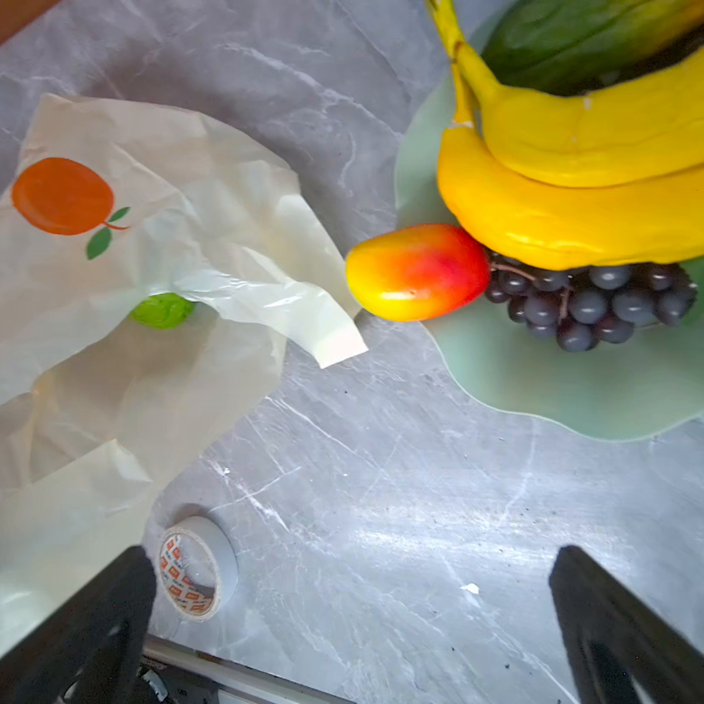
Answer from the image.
the mango at pixel [415, 270] estimated length (centimetres)	7.7
the pale green dish at pixel [630, 389] depth value (centimetres)	21.8
nearer to lens (the yellow fruit at pixel [662, 123] / the plastic bag at pixel [192, 223])	yellow fruit
measured depth of the bumpy green ball at pixel [161, 311] (centimetres)	37.5
3D distance between the plastic bag at pixel [192, 223] and the yellow fruit at pixel [662, 123] (centimetres)	26.2
